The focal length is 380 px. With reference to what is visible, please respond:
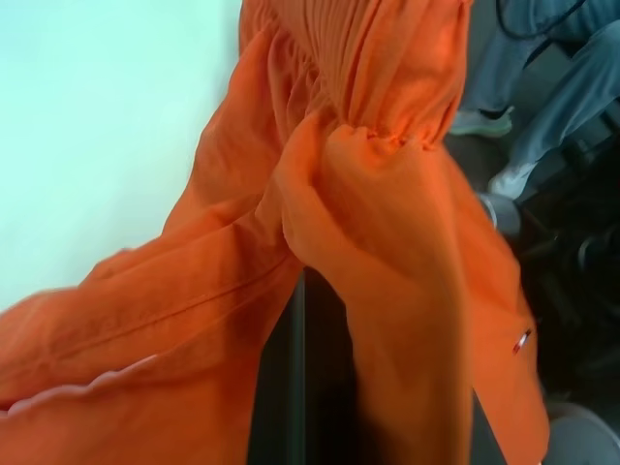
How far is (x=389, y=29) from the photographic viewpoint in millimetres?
69

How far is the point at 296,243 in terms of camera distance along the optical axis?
0.075 m

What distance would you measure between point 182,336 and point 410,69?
83 mm

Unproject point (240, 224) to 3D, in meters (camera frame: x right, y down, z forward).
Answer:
(-0.021, -0.003, 0.112)

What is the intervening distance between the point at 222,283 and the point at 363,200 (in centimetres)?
5.4

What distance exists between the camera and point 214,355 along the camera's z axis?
0.100m

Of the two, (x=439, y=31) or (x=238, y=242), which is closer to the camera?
(x=439, y=31)

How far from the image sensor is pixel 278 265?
0.103 meters

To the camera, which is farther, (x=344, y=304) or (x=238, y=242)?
(x=238, y=242)

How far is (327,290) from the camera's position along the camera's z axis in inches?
2.67

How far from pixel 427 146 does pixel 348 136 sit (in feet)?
0.049

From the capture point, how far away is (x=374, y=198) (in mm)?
65

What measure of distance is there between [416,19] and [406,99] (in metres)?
0.014

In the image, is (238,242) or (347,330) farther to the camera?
(238,242)

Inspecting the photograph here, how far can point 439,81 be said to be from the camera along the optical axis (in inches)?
2.77

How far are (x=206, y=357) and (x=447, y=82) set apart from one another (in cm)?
8.5

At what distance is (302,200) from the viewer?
0.074 metres

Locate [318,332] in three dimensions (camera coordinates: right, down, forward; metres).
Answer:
(0.001, 0.016, 0.063)

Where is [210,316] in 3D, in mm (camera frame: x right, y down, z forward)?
(-27, 22, 102)

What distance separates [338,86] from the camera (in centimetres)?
7.8
